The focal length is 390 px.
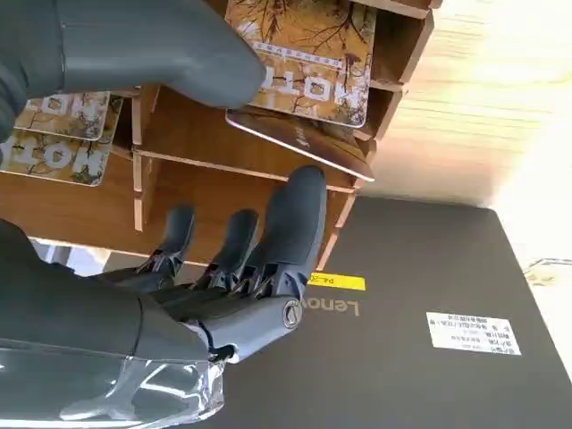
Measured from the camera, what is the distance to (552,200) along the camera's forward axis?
41.3 cm

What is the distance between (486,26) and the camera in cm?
23.2

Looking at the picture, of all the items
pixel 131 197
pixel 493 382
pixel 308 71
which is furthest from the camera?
pixel 493 382

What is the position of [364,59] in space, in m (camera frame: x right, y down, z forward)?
(0.029, -0.059, 0.149)

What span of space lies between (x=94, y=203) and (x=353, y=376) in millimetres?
209

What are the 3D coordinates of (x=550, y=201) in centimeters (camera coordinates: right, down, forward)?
(27.3, -1.3, 41.3)

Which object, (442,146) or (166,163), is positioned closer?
(166,163)

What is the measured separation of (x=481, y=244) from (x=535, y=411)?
0.507 feet

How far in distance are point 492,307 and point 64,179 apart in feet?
1.097

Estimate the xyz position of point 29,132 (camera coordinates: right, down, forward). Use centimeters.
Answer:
(-10.0, -3.2, 14.4)

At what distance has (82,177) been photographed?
5.67 inches

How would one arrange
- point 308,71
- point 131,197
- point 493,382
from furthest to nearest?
1. point 493,382
2. point 131,197
3. point 308,71

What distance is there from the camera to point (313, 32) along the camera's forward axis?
150mm

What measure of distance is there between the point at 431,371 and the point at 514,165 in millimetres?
202

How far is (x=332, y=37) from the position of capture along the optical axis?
0.150m

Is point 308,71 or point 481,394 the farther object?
point 481,394

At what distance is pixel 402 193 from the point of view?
1.358 ft

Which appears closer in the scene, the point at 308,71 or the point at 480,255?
the point at 308,71

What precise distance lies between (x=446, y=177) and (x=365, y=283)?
0.138 m

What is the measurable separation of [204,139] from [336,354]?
19.3 cm

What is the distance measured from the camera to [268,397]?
10.22 inches

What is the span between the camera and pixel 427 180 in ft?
1.278

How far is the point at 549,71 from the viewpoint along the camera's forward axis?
0.857 feet
